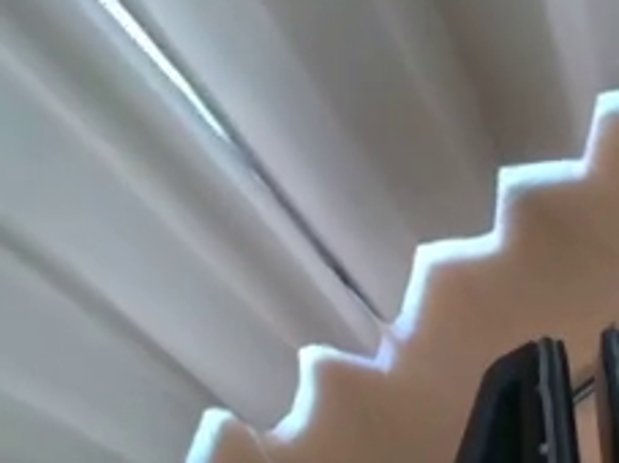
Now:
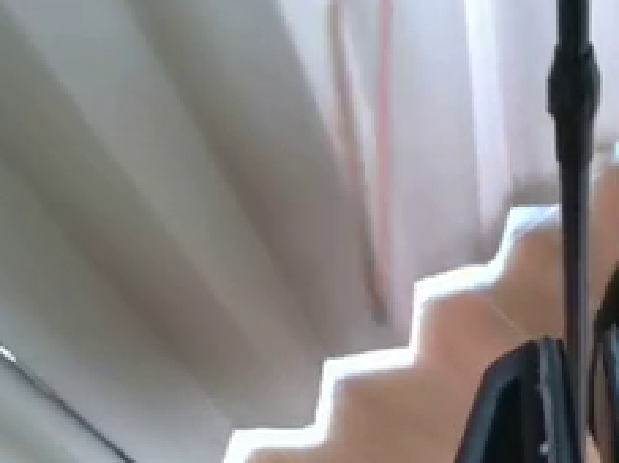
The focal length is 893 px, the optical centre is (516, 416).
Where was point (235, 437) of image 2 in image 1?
[419, 251]
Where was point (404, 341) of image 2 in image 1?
[579, 154]
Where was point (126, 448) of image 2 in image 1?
[327, 257]
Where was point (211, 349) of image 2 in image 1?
[405, 162]
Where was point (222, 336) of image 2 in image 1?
[416, 148]
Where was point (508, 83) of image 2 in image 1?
out of view
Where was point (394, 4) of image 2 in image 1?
out of view
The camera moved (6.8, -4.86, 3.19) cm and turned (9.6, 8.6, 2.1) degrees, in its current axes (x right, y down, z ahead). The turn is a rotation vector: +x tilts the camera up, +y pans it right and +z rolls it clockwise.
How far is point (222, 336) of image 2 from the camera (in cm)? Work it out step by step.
Match in image 1: (416, 148)
Lens distortion: small
With the camera's turn undone = (416, 148) rotated by (-9.6, -8.6, -2.1) degrees = (276, 306)
Disparity in x = 276 - 222 = 54 px
Pixels from centre = 276 - 516 = -240 px
Depth = (focal length * move right - pixels from centre * move ahead) / disparity = (893 * 6.8 - (-240) * 3.19) / 54 = (6072.4 - (-765.6)) / 54 = 6838 / 54 = 126.6 cm
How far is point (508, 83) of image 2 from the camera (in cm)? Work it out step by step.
Match in image 1: out of view, so can't triangulate
Estimated depth ≈ 130.8 cm
